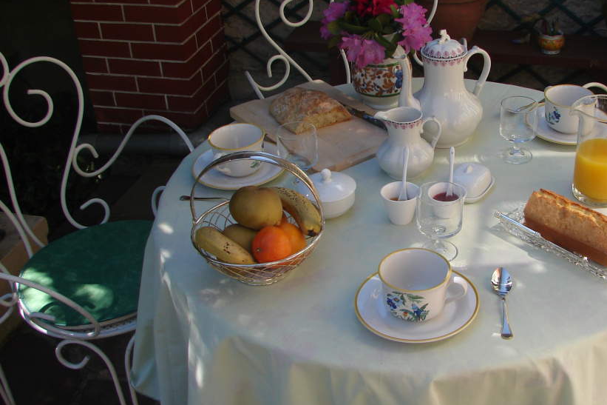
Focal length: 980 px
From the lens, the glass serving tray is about 177 centimeters away.
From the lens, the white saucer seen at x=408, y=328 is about 163 centimeters away.
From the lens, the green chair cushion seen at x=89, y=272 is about 218 centimeters away.
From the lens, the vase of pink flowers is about 218 centimeters away.
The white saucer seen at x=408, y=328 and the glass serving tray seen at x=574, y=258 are 35 centimeters apart.
